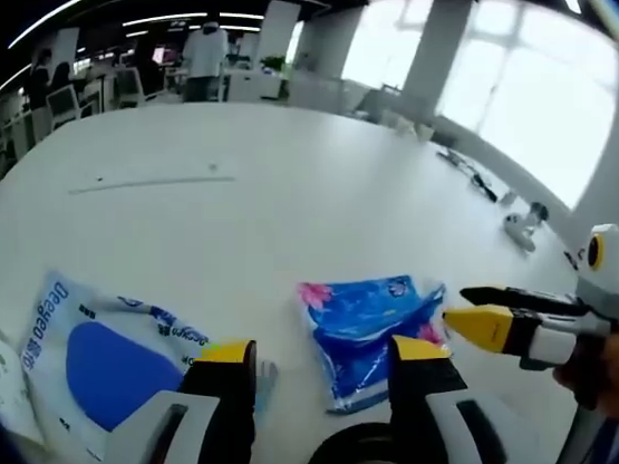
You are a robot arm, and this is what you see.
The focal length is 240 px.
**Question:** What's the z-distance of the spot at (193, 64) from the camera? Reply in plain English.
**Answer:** The camera is separated from the spot at (193, 64) by 67 in.

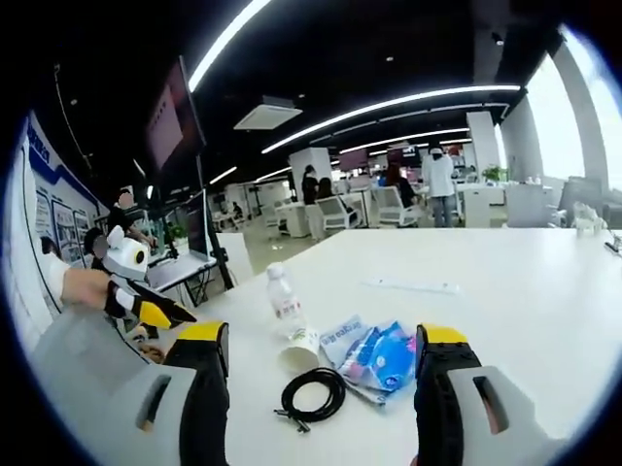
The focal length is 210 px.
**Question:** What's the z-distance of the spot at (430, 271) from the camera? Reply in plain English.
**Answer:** The camera is separated from the spot at (430, 271) by 23 in.

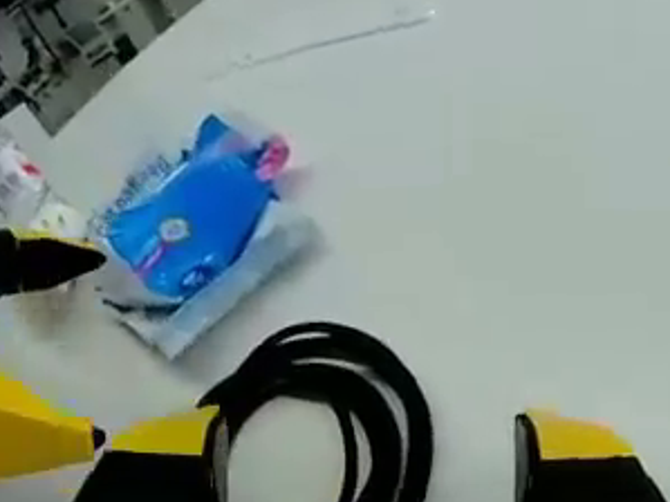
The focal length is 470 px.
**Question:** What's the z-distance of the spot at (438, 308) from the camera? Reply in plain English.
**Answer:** The camera is separated from the spot at (438, 308) by 8 in.

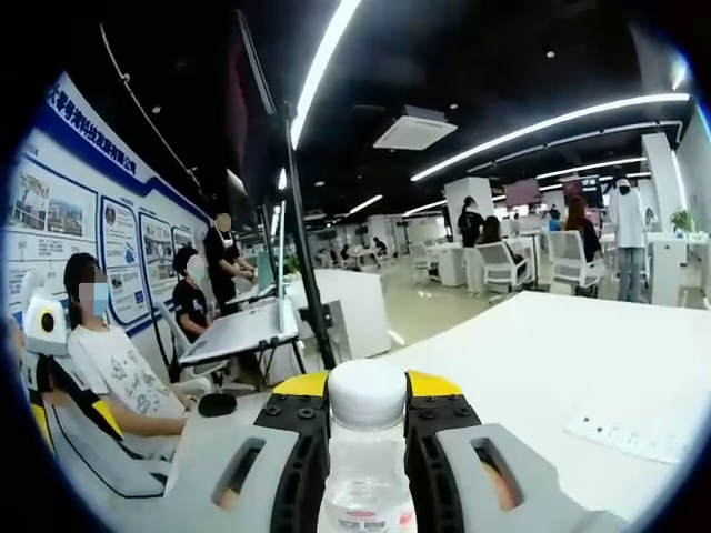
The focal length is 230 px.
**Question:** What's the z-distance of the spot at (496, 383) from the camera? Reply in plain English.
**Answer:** The camera is separated from the spot at (496, 383) by 14 in.

